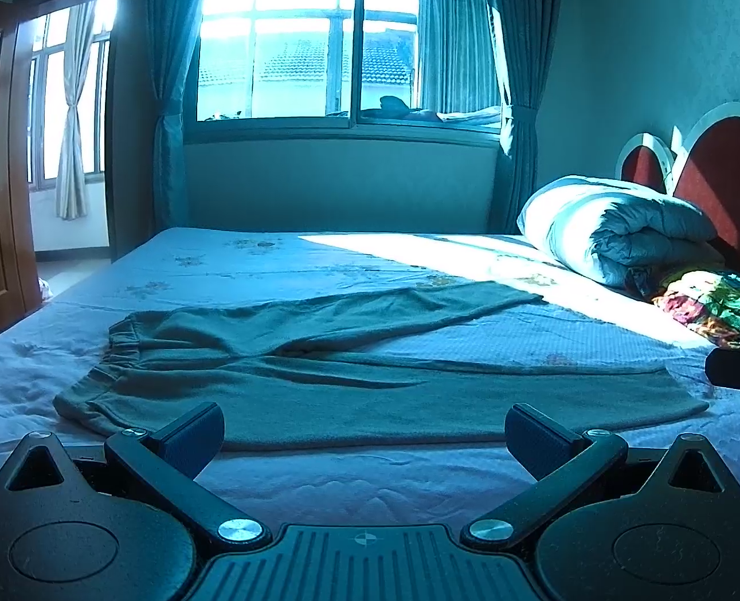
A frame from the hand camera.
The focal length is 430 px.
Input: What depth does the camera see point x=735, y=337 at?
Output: 66.7cm
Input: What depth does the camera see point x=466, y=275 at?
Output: 108.6cm
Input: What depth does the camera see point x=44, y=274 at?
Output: 273.8cm
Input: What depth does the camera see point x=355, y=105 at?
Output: 195.3cm
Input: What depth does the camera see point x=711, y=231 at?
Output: 101.6cm
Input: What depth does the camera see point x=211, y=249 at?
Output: 129.3cm
